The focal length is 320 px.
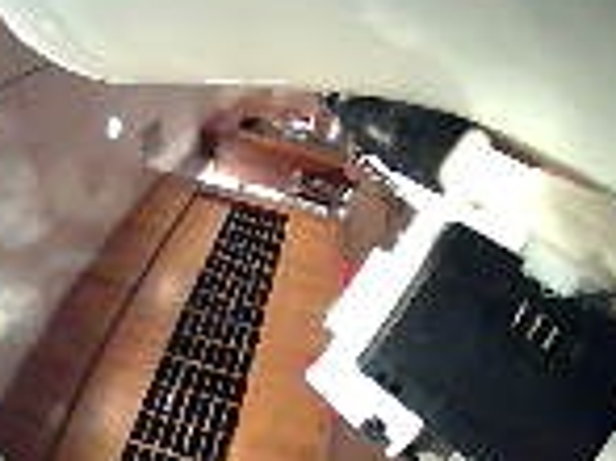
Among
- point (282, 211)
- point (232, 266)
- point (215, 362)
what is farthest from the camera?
point (282, 211)

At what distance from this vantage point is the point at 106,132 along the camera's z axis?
112.52 inches

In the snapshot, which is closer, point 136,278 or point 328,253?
point 136,278

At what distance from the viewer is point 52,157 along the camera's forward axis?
224.0 cm

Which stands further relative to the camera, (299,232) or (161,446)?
(299,232)

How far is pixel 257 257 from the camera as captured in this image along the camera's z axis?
385.1cm

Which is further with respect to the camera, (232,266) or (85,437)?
(232,266)

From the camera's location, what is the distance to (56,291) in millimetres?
2631

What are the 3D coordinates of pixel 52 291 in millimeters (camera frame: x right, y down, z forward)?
(-2530, 490, 2558)

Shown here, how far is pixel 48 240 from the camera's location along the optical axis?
2405 millimetres

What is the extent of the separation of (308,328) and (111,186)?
270.1 centimetres

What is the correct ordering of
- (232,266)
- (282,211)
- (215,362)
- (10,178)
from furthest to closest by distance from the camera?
(282,211), (232,266), (215,362), (10,178)

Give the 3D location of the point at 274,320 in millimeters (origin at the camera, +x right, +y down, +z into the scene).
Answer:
(-353, 963, 3356)

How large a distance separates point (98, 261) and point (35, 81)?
6.731 ft

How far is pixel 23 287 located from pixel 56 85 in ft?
5.782

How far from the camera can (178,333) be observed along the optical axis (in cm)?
294.9

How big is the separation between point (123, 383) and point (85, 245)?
5.098 feet

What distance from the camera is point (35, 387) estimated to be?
2.124m

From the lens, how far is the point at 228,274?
3570 millimetres

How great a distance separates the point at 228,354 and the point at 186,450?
1.028m

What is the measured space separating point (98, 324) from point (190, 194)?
2129mm

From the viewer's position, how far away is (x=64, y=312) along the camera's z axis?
8.799ft

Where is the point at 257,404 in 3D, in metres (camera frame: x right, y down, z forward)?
(-0.460, 1.644, 2.731)
